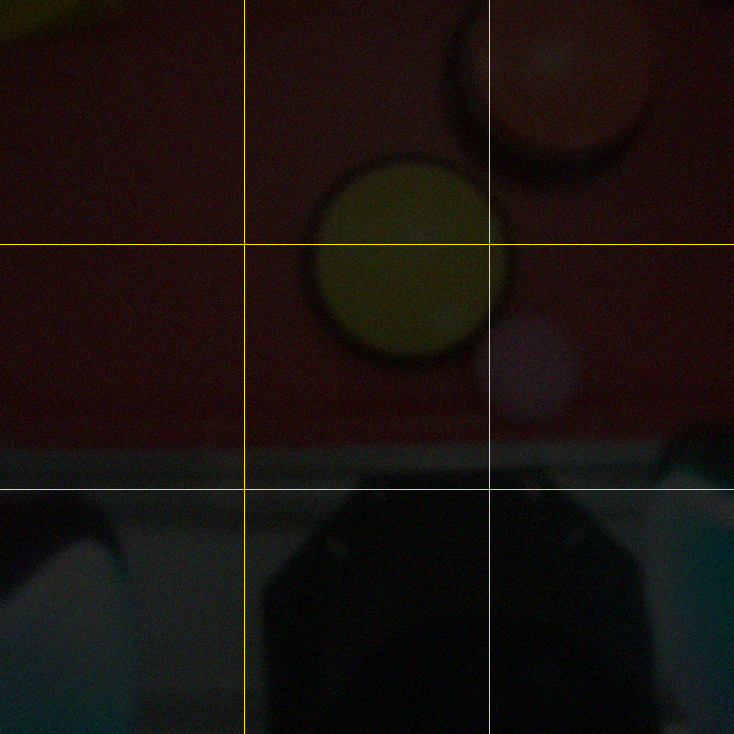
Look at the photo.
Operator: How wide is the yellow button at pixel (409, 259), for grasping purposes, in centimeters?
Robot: 8.3 centimeters
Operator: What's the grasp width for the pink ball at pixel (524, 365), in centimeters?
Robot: 4.2 centimeters
